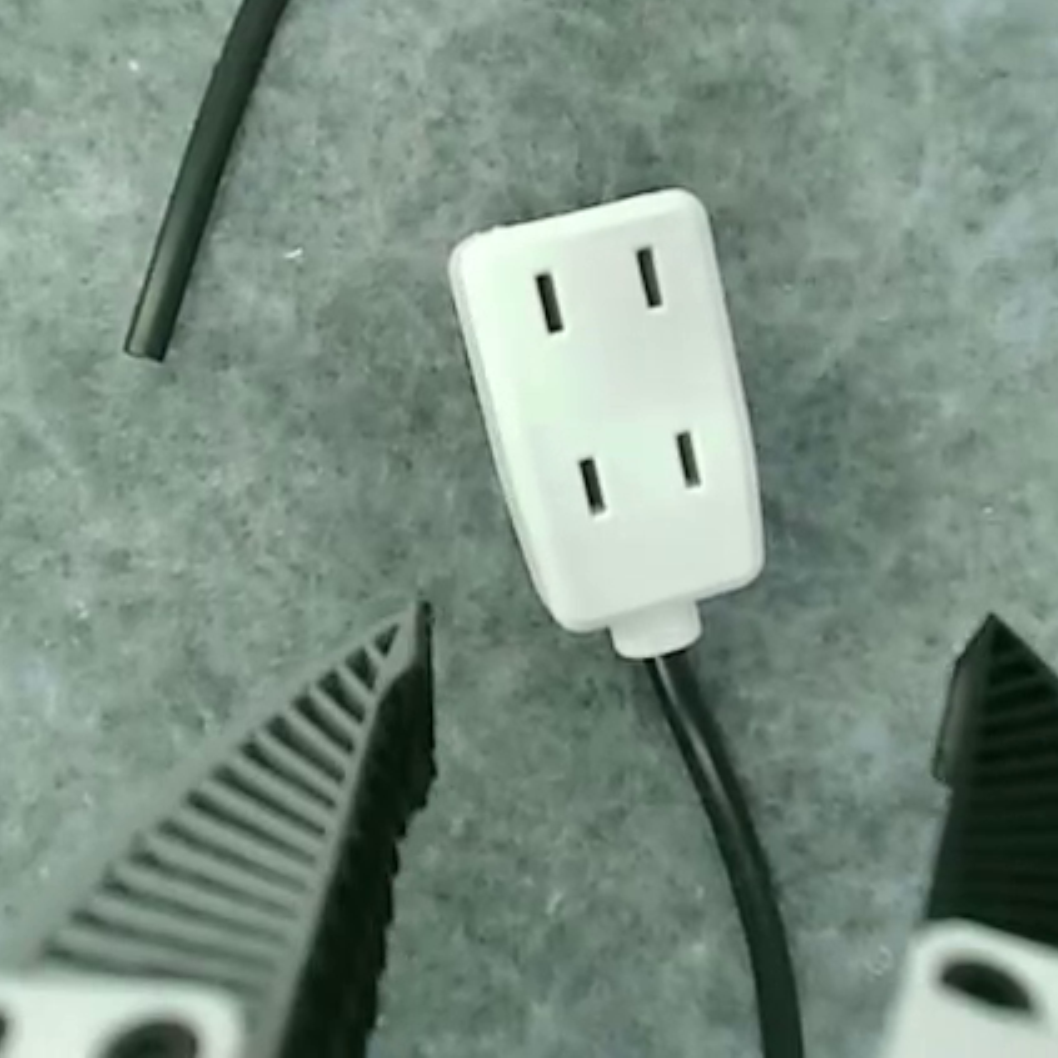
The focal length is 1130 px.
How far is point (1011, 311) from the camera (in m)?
0.161
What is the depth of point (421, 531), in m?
0.149
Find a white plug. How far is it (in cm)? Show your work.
Location: (596, 326)
Edges: (571, 215), (673, 651)
Size in pixels = √((673 − 571)² + (651 − 215)²) = 448 px
Real size ≈ 5.6 cm
Distance from the camera = focal length × real size ÷ size in pixels = 1130 × 5.6 ÷ 448 = 14.1 cm
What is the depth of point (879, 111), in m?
0.158
